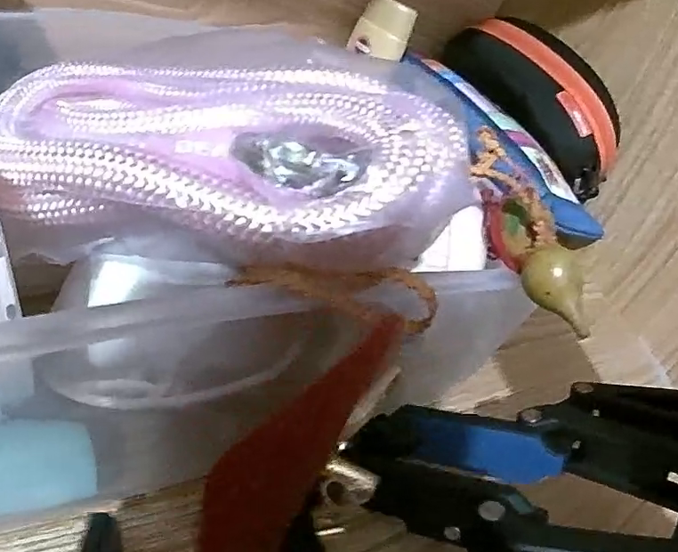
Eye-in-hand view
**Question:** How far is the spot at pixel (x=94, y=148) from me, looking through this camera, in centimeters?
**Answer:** approximately 9.2 cm

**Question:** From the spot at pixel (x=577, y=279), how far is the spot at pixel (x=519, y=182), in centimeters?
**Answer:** approximately 2.9 cm

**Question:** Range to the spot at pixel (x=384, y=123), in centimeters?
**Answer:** approximately 10.3 cm

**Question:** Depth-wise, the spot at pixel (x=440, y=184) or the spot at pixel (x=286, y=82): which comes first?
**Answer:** the spot at pixel (x=440, y=184)

